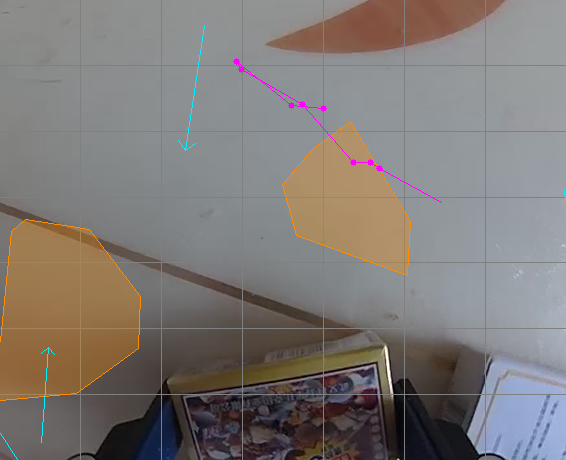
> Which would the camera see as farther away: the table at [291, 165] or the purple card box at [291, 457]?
table
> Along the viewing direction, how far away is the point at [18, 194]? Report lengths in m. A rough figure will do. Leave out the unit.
0.12
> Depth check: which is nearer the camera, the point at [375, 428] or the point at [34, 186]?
point at [375, 428]
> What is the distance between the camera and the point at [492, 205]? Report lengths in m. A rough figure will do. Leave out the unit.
0.12
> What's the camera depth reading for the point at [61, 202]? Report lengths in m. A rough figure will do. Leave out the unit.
0.12
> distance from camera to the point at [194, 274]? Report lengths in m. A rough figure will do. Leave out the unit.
0.12
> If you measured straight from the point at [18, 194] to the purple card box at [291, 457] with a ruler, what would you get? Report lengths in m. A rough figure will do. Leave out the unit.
0.13
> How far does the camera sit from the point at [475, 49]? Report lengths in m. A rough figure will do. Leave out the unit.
0.13
